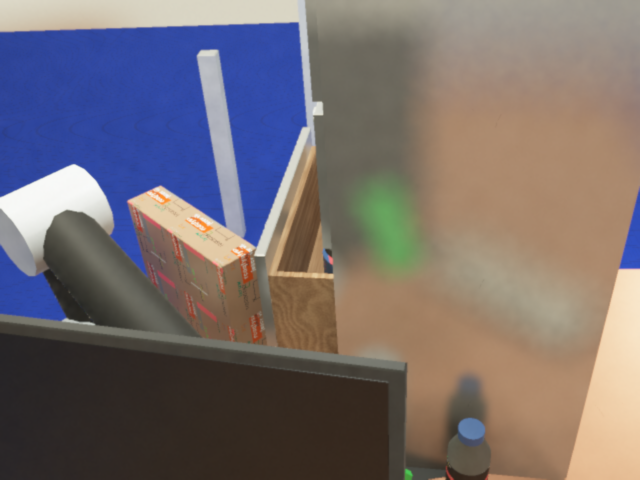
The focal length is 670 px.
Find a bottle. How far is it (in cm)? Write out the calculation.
Position in the image: (468, 452)
Edge pixels: (448, 448), (490, 451)
Size in pixels = sqrt((490 - 448)^2 + (451 - 448)^2) = 42 px
Physical size ≈ 4.8 cm
Depth = focal length * physical size / size in pixels = 670 * 4.8 / 42 = 76.6 cm
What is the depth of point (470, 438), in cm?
75.3
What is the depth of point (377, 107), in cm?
58.9
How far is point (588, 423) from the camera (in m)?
0.92
